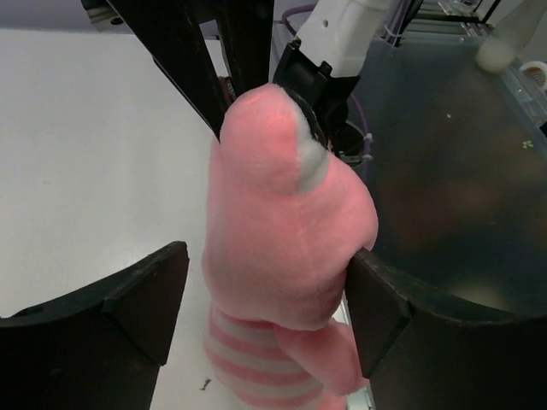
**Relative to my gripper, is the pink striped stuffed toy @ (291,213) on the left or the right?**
Right.

